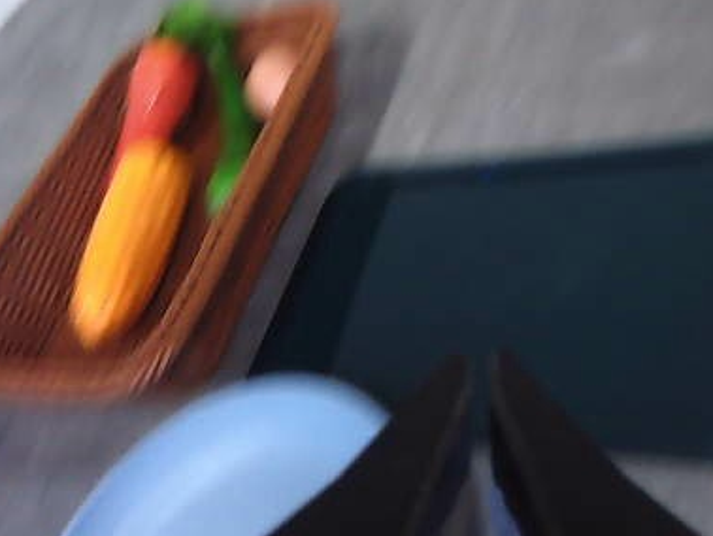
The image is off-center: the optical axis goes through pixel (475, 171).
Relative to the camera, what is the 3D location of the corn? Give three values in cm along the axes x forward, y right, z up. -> (49.4, -19.7, -3.4)
